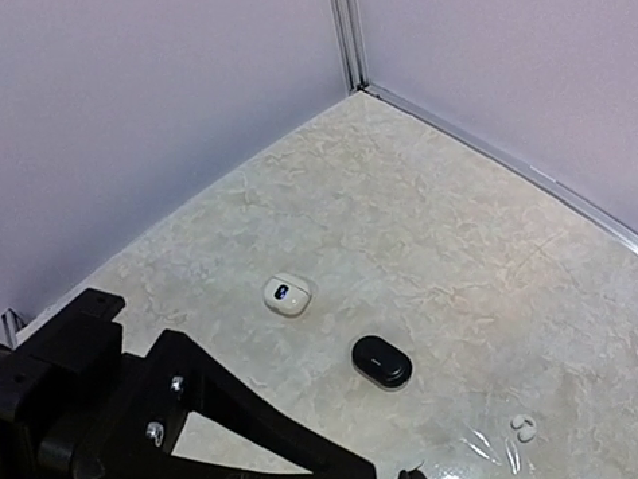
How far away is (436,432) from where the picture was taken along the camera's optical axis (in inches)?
16.10

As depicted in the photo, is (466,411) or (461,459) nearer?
(461,459)

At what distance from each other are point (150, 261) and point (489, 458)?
501 millimetres

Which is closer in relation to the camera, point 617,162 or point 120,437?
point 120,437

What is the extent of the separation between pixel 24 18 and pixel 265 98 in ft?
1.342

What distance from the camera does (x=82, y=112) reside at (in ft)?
1.809

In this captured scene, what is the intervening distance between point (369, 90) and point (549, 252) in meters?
0.449

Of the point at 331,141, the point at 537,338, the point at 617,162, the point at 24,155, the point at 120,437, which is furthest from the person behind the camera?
the point at 331,141

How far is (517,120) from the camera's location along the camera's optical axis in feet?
1.929

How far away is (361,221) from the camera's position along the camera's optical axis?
59.6cm

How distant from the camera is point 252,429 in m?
0.130

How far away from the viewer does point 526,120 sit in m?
0.573

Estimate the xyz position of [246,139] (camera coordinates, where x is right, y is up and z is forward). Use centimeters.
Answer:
(-12.2, 17.1, 76.6)

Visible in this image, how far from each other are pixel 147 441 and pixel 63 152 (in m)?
0.586

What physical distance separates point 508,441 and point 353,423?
0.155 m

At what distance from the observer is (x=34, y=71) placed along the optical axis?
47.7 cm

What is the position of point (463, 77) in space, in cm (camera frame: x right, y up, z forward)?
(21.1, 23.8, 62.1)

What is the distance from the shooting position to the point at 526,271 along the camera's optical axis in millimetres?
501

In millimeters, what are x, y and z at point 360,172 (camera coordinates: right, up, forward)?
(59, 96, 653)

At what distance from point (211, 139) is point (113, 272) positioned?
262 mm

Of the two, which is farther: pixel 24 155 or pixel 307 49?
pixel 307 49

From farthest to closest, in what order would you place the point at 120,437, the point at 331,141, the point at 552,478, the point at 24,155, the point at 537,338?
the point at 331,141, the point at 24,155, the point at 537,338, the point at 552,478, the point at 120,437

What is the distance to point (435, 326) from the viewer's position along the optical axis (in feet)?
1.581
